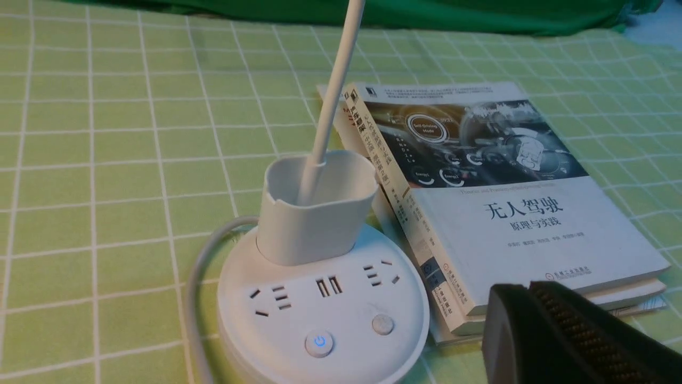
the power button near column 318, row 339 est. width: 16 mm
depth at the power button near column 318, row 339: 270 mm
